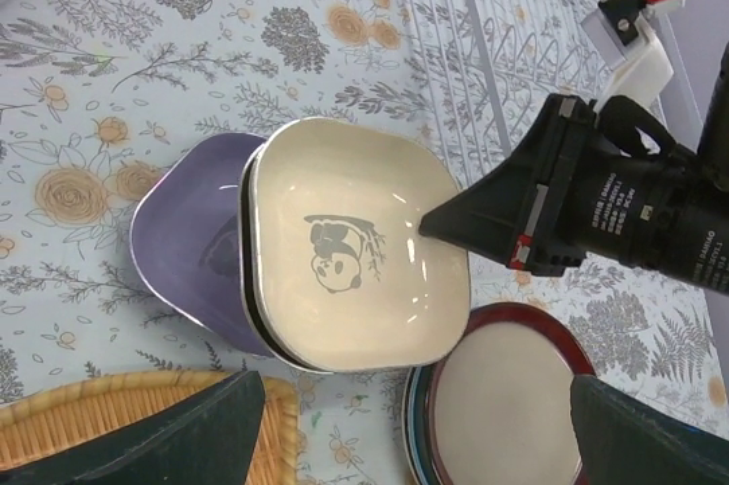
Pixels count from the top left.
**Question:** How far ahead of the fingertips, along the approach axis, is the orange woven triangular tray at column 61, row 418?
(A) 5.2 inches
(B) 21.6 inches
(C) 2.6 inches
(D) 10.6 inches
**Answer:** (C) 2.6 inches

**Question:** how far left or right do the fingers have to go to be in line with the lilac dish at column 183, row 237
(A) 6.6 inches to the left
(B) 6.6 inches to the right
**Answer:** (A) 6.6 inches to the left

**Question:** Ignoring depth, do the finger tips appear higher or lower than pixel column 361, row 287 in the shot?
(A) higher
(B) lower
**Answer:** (B) lower

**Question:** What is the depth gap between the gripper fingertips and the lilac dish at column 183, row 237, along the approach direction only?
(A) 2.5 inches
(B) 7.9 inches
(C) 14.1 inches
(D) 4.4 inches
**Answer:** (B) 7.9 inches

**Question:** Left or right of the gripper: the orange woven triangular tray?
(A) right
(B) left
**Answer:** (B) left

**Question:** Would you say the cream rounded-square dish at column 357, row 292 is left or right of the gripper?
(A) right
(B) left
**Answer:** (B) left

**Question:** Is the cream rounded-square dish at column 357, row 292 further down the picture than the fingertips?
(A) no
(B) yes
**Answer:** (A) no

